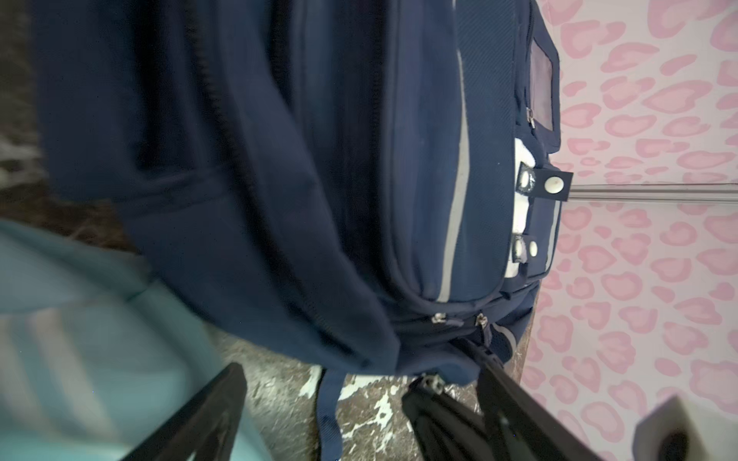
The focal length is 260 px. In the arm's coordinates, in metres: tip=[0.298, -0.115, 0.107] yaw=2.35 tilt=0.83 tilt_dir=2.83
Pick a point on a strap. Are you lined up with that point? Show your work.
Strap: at (331, 380)
Going straight down, the gripper lands at: (359, 375)
Offset right in the picture ~ 0.057 m (measured parallel to the ground, though from here the point appears left of the landing spot)
Offset up in the picture ~ -0.077 m
Picture right, in the arm's axes = (cos(yaw), sin(yaw)) = (cos(2.35), sin(2.35)) = (-0.703, 0.711)
Picture up, in the arm's axes = (-sin(yaw), cos(yaw)) = (-0.711, -0.703)
Move = offset right * picture right + offset up * picture up = 0.057 * (-0.703, 0.711) + (-0.077) * (-0.711, -0.703) = (0.015, 0.095) m
Target = tip + move = (0.298, -0.115) + (0.015, 0.095) = (0.313, -0.020) m
Distance to move = sqrt(0.015**2 + 0.095**2) = 0.096 m
Lined up (within 0.02 m)? 0.096 >= 0.02, so no
